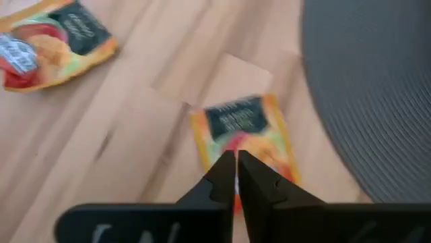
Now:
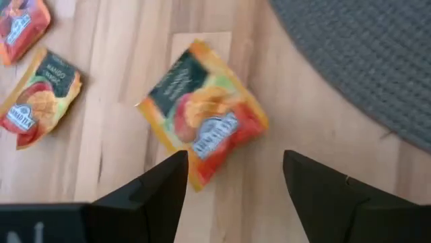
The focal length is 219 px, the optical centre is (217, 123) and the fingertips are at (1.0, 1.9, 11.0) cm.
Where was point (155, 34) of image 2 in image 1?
[208, 45]
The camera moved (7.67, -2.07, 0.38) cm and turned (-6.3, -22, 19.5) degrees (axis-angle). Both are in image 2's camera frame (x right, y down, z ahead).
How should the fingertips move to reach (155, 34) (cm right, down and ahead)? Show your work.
Match in image 1: (208, 45)
Lens distortion: small
With the camera's turn undone = (208, 45) rotated by (6.3, 22, -19.5) degrees = (262, 7)
Parallax in x = 262 − 155 = 107 px
Pixels from centre = 262 − 217 = 45 px
Depth = (focal length × move right − pixels from centre × move ahead) / parallax = (219 × 7.67 − 45 × 0.38) / 107 = (1679.73 − 17.1) / 107 = 1662.63 / 107 = 15.5 cm
Right of the camera = (x − centre x) × depth / focal length = (155 − 217) × 15.5 / 219 = -4.4 cm
Down from the camera = (y − centre y) × depth / focal length = (34 − 123) × 15.5 / 219 = -6.3 cm
Offset = (right, down, depth) − fingertips = (-4.4, -6.3, 15.5) − (1.0, 1.9, 11.0) = (-5.4, -8.2, 4.5) cm
Would closing now pinch that exact spot? no
